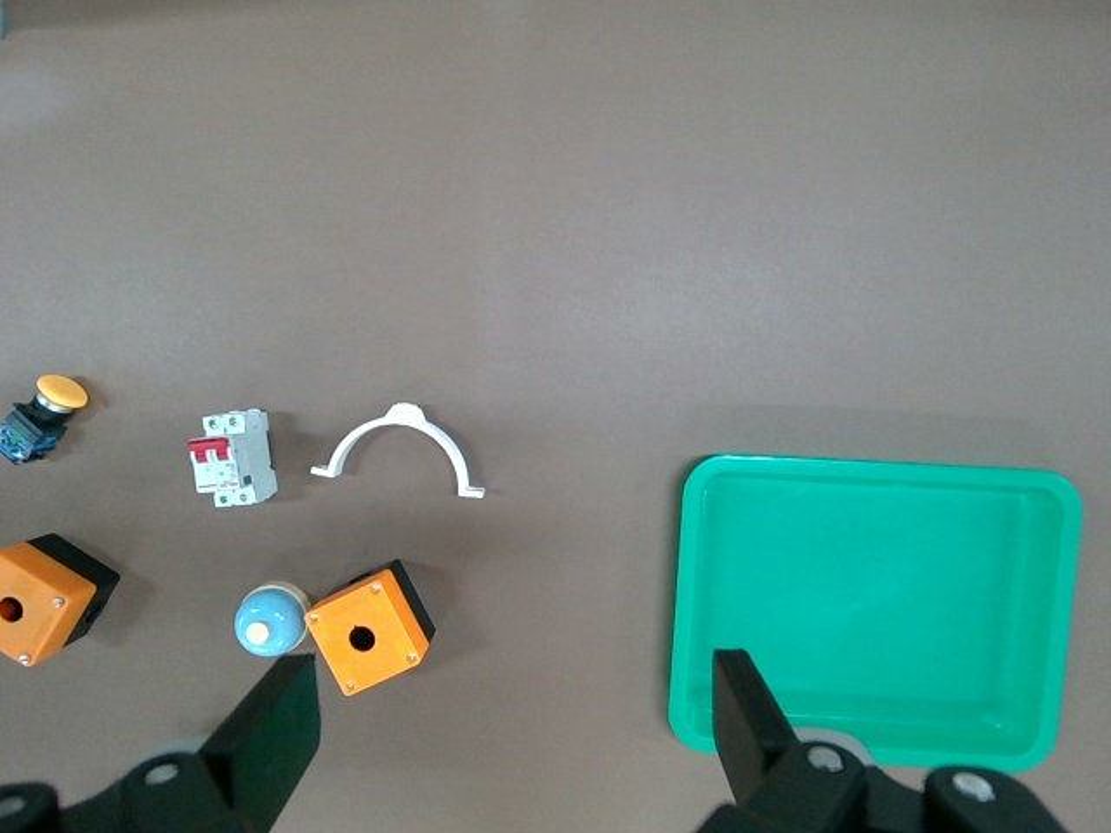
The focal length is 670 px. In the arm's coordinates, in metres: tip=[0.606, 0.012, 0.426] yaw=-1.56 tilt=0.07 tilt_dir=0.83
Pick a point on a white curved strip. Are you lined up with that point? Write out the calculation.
White curved strip: at (403, 415)
Where the gripper would land: (569, 454)
Offset right in the image ≈ -0.142 m
Offset up in the image ≈ 0.038 m
Image right, in the arm's axes = (cos(yaw), sin(yaw)) = (cos(-1.56), sin(-1.56)) = (0.011, -1.000)
Image up, in the arm's axes = (-sin(yaw), cos(yaw)) = (1.000, 0.011)
Move = offset right × image right + offset up × image up = -0.142 × (0.011, -1.000) + 0.038 × (1.000, 0.011) = (0.036, 0.142) m
Goal = tip + move = (0.606, 0.012) + (0.036, 0.142) = (0.642, 0.154) m
Length of the move = √(0.036² + 0.142²) = 0.146 m
Lined up (within 0.02 m)? 0.146 ≥ 0.02, so no
